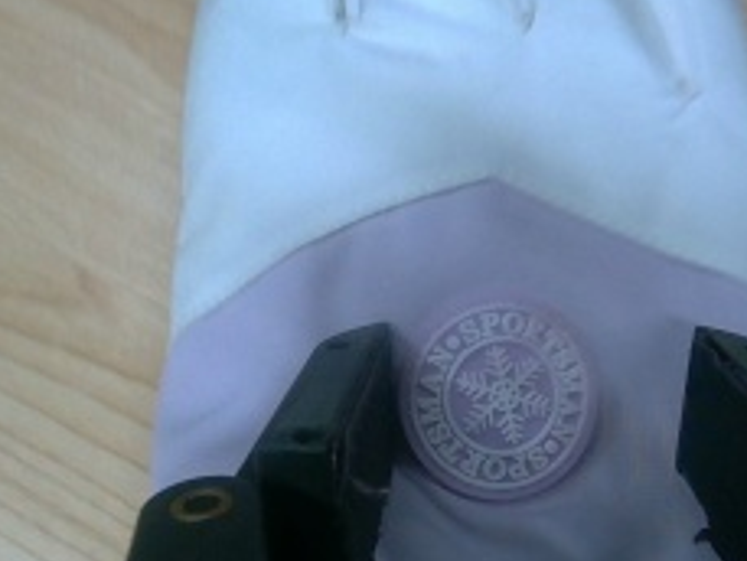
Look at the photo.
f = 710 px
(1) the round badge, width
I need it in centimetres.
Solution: 2.5 cm
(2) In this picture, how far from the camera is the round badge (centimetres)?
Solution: 9.4 cm
